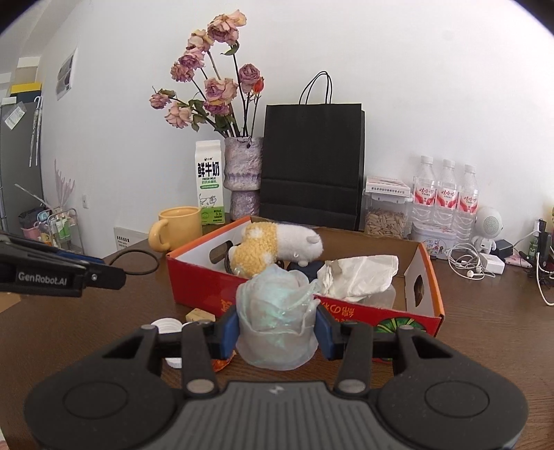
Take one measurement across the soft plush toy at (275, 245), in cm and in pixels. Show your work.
Physical size ~ 12.6 cm
Opposite edges: (228, 255), (319, 236)
Size in pixels = sqrt((319 - 228)**2 + (255 - 236)**2) = 93 px
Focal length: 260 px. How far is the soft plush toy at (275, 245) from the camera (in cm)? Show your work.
Distance from the camera = focal length * physical size / size in pixels = 260 * 12.6 / 93 = 35.2 cm
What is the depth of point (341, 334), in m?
0.097
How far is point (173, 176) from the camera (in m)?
0.922
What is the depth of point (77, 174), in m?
1.273
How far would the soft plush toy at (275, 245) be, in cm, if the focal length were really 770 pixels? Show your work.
Distance from the camera = focal length * physical size / size in pixels = 770 * 12.6 / 93 = 104.3 cm
